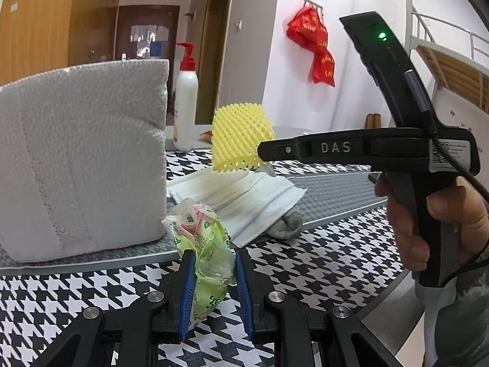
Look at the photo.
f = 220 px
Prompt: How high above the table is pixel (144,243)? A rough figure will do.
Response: Its height is 0 cm.

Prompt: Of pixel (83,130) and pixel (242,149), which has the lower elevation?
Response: Pixel (242,149) is lower.

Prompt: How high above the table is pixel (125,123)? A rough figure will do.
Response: Its height is 12 cm.

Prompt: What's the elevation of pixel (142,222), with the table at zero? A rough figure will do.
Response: Its height is 3 cm.

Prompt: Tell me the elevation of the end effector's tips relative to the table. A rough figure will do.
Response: The tips are 5 cm up.

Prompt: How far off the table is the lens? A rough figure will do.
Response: The camera is at 16 cm.

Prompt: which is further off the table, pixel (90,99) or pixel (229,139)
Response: Pixel (90,99) is higher.

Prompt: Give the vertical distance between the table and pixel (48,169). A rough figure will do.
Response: It's 10 cm up.

